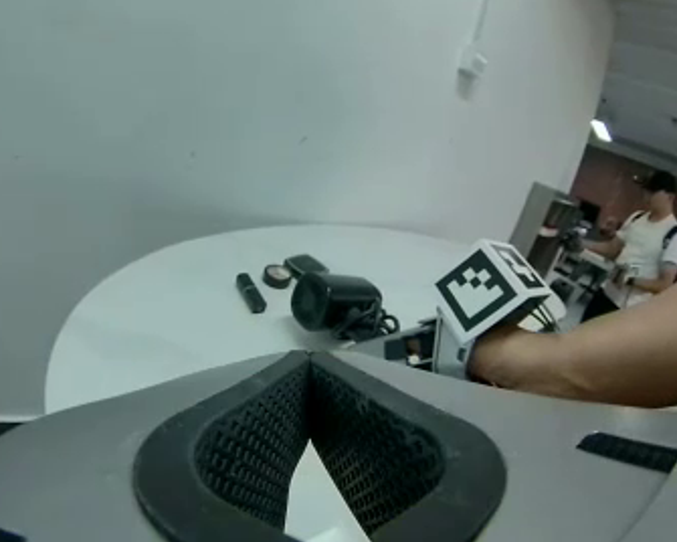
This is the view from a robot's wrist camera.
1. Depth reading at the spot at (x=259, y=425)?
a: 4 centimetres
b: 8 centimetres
b
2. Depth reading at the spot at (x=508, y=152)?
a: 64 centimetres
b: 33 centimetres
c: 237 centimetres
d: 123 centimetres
d
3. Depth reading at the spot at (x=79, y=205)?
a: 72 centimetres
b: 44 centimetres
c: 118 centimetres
b
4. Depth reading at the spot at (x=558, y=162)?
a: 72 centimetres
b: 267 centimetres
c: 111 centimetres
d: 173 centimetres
d
